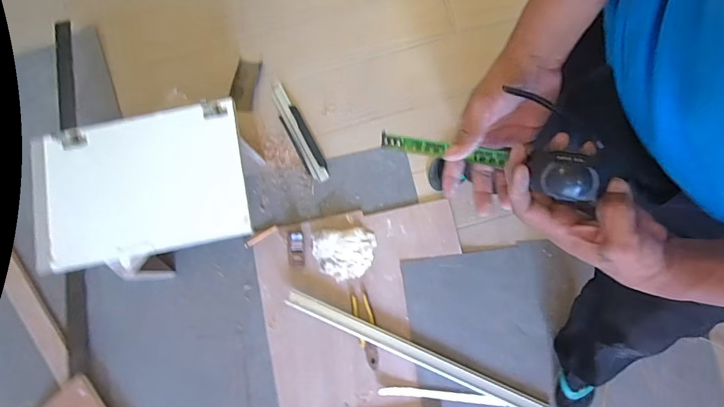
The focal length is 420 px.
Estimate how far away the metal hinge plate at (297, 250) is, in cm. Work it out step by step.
Endpoints: (296, 231), (296, 266)
True size ≈ 10.0 cm
Size in the image = 266 - 231 = 35 px
Distance = focal length · true size / size in the image = 420 · 10.0 / 35 = 120.0 cm
